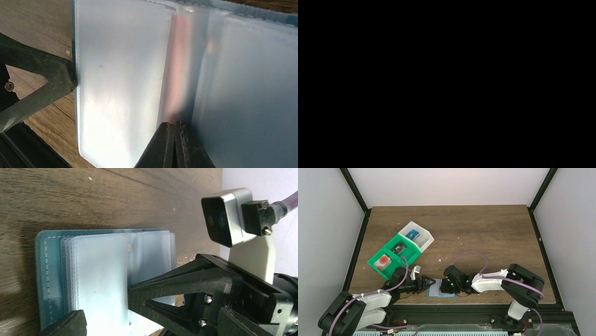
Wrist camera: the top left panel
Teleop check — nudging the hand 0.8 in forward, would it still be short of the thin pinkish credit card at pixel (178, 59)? no
